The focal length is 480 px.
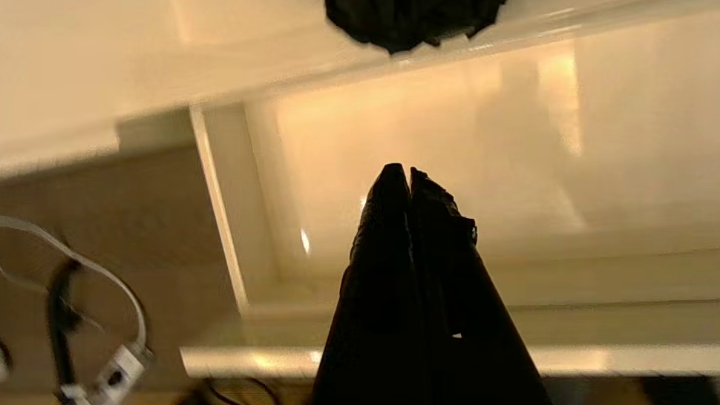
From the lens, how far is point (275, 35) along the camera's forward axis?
288 mm

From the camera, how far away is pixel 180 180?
2.850ft

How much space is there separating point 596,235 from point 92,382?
1.09 meters

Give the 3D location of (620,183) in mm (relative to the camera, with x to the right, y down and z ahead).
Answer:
(203, -15, 367)

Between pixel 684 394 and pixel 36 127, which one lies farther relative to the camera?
pixel 684 394

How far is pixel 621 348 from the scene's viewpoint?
278 mm

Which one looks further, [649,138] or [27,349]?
[27,349]

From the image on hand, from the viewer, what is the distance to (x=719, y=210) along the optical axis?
352mm

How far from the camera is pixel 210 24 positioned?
0.30 metres

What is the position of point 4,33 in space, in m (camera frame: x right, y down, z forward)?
(-0.260, -0.123, 0.347)

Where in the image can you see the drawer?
(222, 216)

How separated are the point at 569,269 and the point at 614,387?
45.8 cm

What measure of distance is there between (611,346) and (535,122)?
0.18 metres

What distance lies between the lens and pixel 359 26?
23.2 centimetres

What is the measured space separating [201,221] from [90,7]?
0.59 m

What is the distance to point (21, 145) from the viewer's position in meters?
0.36

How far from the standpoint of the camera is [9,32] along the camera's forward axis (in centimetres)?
34.5

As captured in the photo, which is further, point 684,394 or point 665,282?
point 684,394
